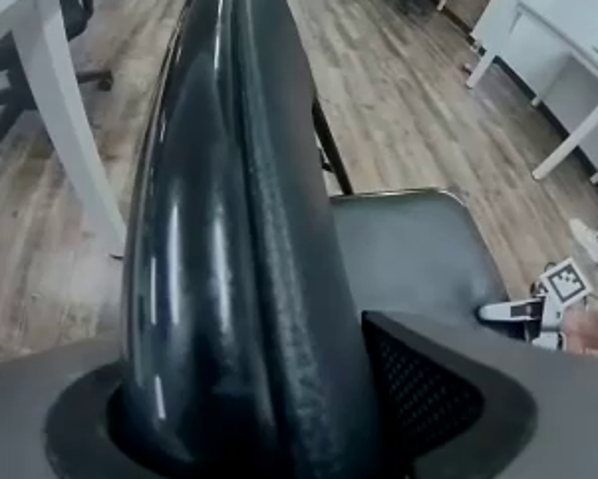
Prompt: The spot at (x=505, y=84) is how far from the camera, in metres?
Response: 2.292

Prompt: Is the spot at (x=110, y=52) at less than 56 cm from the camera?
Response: No

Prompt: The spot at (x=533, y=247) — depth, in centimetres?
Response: 127.8

